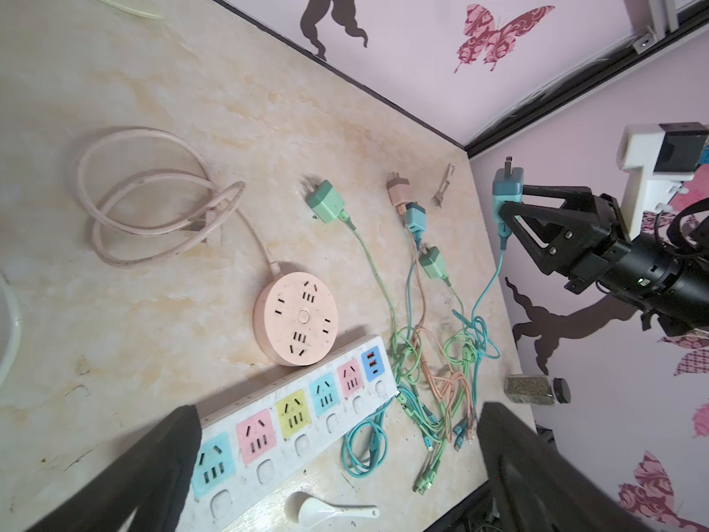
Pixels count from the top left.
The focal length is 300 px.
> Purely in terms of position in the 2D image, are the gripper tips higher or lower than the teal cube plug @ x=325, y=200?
lower
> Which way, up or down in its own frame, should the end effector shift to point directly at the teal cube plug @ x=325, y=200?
down
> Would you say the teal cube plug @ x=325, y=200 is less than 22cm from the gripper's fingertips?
no
